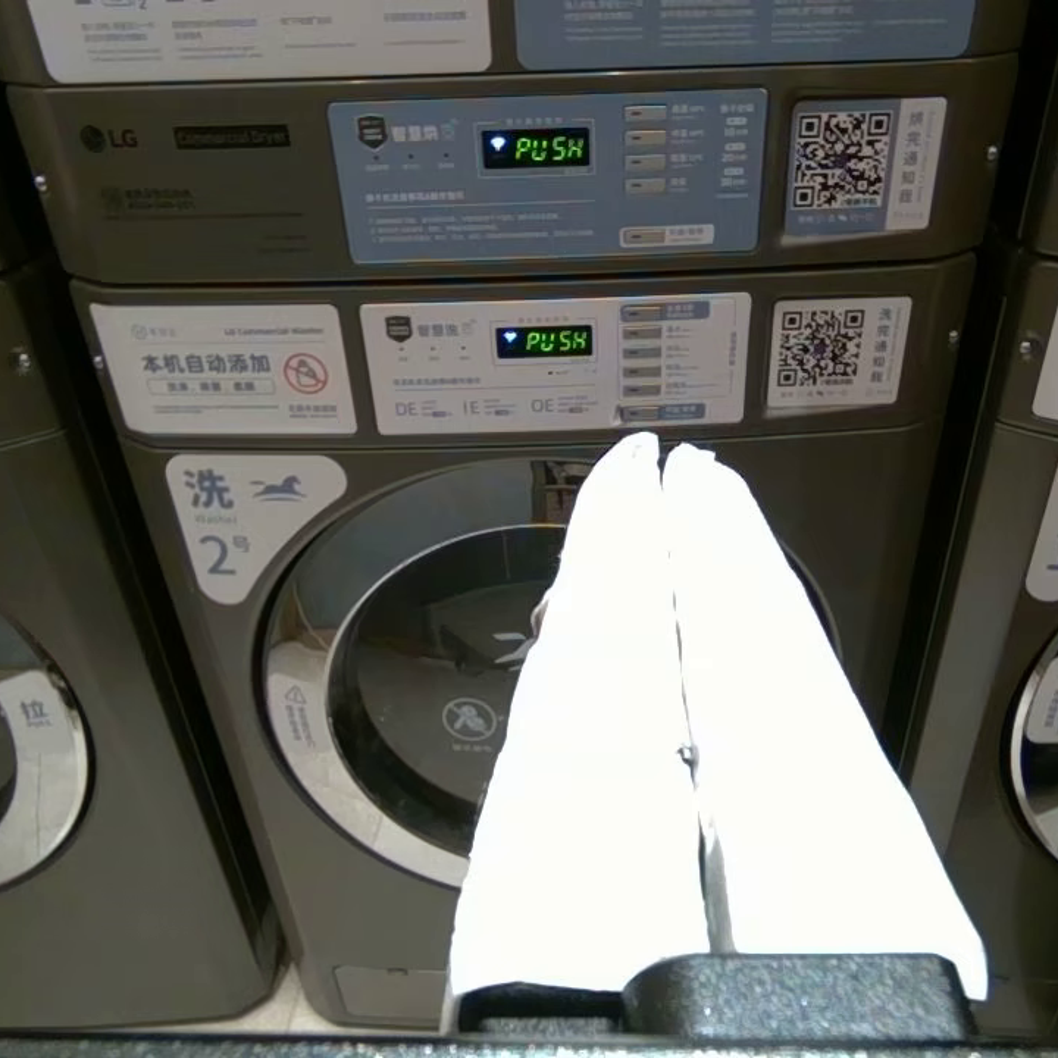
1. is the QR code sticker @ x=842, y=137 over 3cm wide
Yes.
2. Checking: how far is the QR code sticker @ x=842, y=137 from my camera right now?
64cm.
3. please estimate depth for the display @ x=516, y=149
63cm.
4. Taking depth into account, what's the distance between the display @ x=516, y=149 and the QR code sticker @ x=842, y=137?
21cm.
